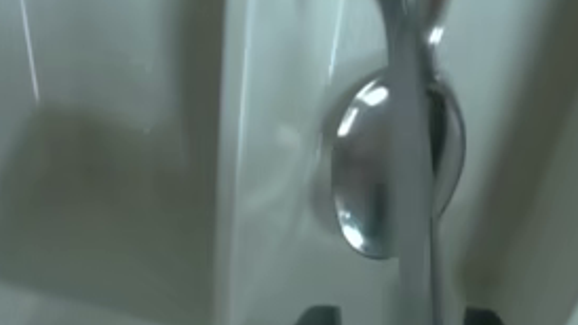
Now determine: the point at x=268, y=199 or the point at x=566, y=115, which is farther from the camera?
the point at x=268, y=199

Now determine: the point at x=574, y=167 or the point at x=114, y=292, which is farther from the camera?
the point at x=114, y=292

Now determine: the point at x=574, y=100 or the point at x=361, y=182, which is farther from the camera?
the point at x=361, y=182

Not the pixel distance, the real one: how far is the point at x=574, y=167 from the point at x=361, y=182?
2.7 inches

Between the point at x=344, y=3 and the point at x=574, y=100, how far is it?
2.9 inches

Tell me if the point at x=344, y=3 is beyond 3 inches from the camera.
yes

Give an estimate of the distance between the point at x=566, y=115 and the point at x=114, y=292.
6.4 inches

